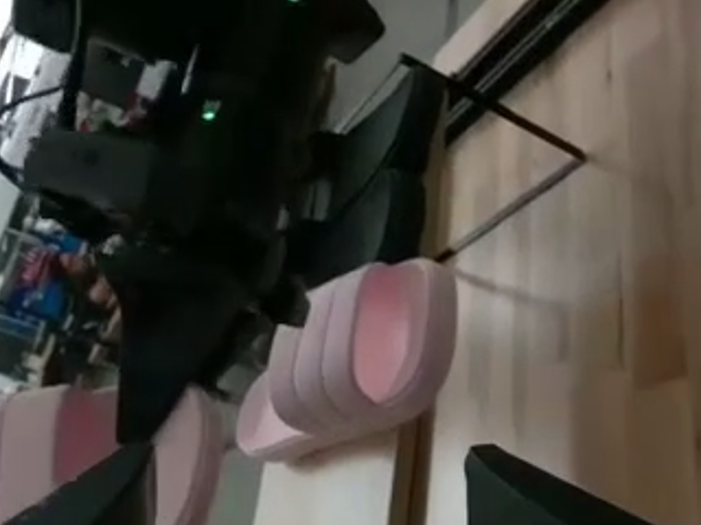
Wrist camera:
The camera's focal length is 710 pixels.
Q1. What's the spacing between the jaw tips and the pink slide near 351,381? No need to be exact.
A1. roughly 29 centimetres

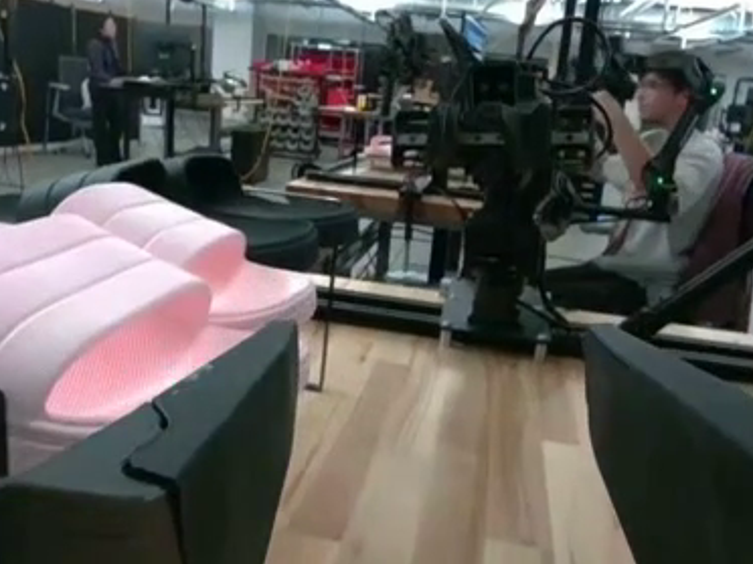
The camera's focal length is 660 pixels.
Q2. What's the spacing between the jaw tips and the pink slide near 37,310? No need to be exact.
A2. roughly 16 centimetres

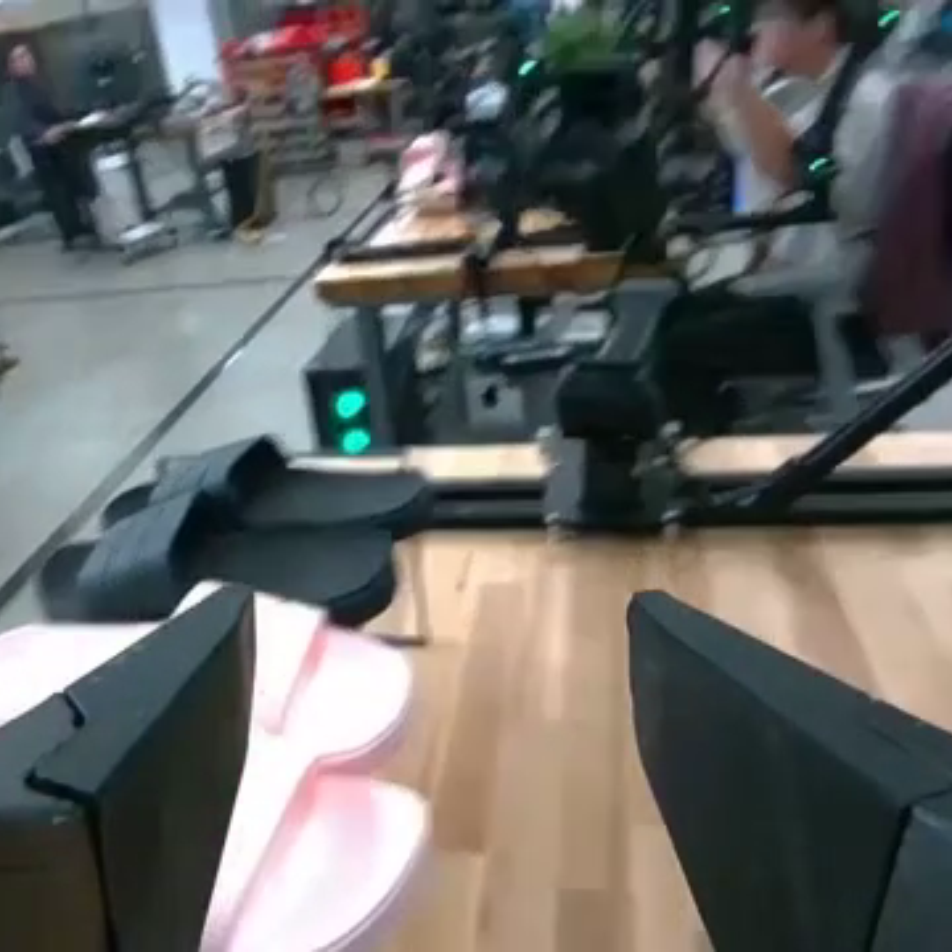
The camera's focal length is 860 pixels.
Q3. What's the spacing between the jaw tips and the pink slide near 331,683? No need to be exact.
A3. roughly 33 centimetres

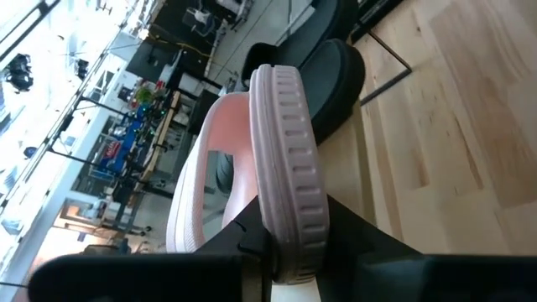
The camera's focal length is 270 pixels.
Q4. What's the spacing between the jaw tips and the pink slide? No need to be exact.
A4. roughly 4 centimetres

